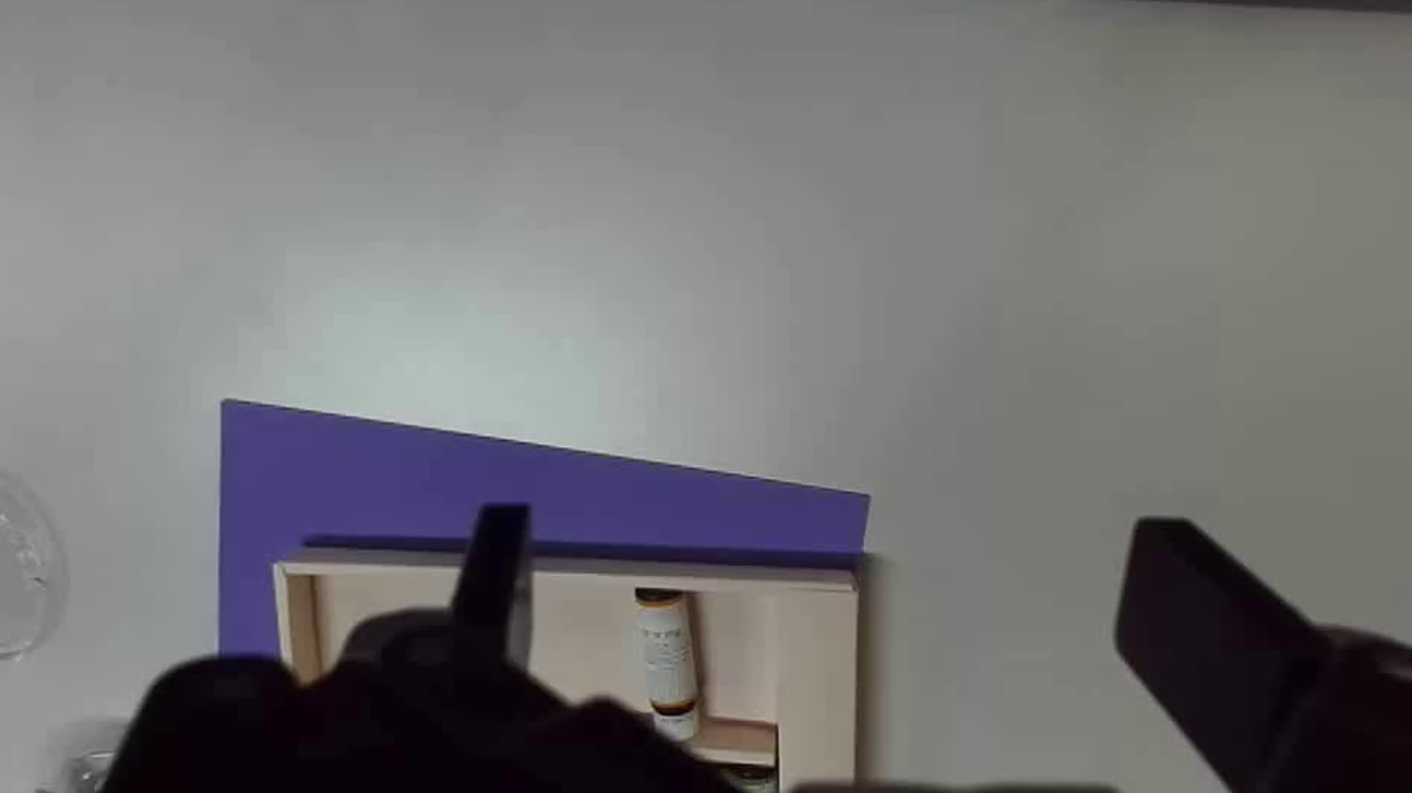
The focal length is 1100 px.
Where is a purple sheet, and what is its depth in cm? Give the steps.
Location: (325, 472)
Opposite edges: (219, 527), (864, 527)
Size in pixels = 864 - 219 = 645 px
Real size ≈ 33.1 cm
Depth = focal length × real size / size in pixels = 1100 × 33.1 / 645 = 56.4 cm
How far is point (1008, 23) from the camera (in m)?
0.460
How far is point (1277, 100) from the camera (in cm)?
45.1
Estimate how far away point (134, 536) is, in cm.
59.2
